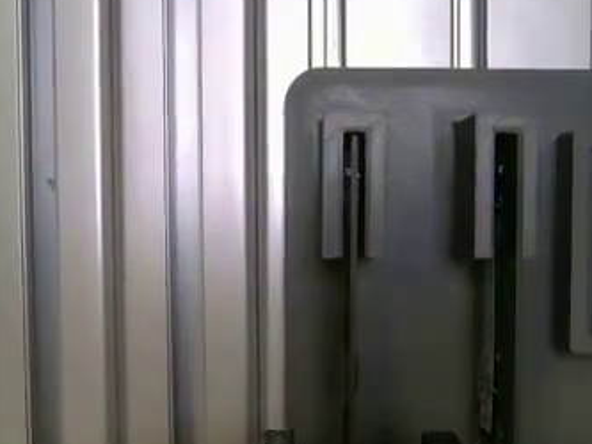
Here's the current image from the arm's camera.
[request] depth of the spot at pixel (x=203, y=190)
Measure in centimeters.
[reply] Its depth is about 19.7 cm.
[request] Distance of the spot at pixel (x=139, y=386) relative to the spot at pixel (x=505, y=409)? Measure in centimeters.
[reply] I get 10.0 cm.
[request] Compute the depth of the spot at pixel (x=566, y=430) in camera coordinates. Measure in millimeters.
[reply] The depth is 189 mm.
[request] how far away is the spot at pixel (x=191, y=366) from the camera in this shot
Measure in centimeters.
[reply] I'd say 20.0 cm.
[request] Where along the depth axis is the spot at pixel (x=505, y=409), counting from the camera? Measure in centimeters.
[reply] Roughly 16.6 cm.
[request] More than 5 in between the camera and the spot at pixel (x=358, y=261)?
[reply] Yes.
